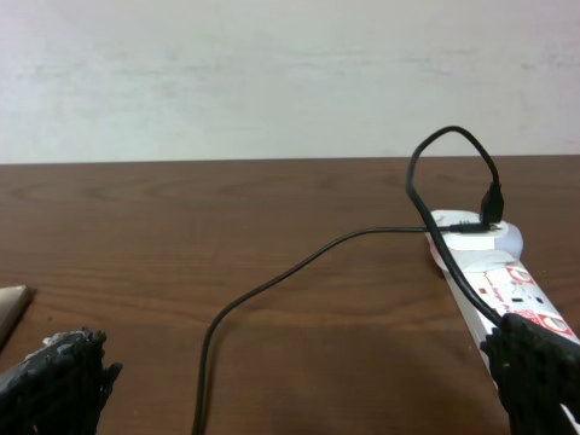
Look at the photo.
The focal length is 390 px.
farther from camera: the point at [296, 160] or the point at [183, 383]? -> point at [296, 160]
